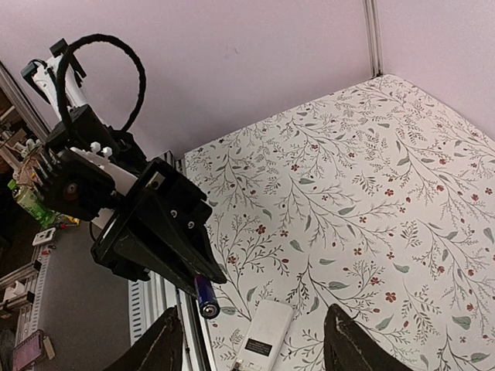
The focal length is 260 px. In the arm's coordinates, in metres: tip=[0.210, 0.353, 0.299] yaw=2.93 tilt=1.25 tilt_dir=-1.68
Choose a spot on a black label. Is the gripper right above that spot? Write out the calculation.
Black label: pixel (253, 345)
Spot straight below the gripper: (315, 370)
Error right in the picture ≈ -0.081 m
Error up in the picture ≈ 0.043 m
Picture right, in the arm's axes = (cos(yaw), sin(yaw)) = (cos(2.93), sin(2.93)) = (-0.978, 0.210)
Picture up, in the arm's axes = (-sin(yaw), cos(yaw)) = (-0.210, -0.978)
Move = error right * picture right + error up * picture up = -0.081 * (-0.978, 0.210) + 0.043 * (-0.210, -0.978) = (0.070, -0.059) m
Target = tip + move = (0.210, 0.353) + (0.070, -0.059) = (0.280, 0.294) m
Distance to move = sqrt(0.070^2 + (-0.059)^2) = 0.092 m
Lined up (within 0.02 m)? 0.092 >= 0.02, so no
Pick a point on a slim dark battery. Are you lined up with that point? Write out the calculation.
Slim dark battery: pixel (206, 301)
Spot straight below the gripper: (315, 370)
Error right in the picture ≈ -0.032 m
Error up in the picture ≈ 0.020 m
Picture right, in the arm's axes = (cos(yaw), sin(yaw)) = (cos(2.93), sin(2.93)) = (-0.978, 0.210)
Picture up, in the arm's axes = (-sin(yaw), cos(yaw)) = (-0.210, -0.978)
Move = error right * picture right + error up * picture up = -0.032 * (-0.978, 0.210) + 0.020 * (-0.210, -0.978) = (0.027, -0.026) m
Target = tip + move = (0.210, 0.353) + (0.027, -0.026) = (0.237, 0.327) m
Distance to move = sqrt(0.027^2 + (-0.026)^2) = 0.037 m
Lined up (within 0.02 m)? 0.037 >= 0.02, so no
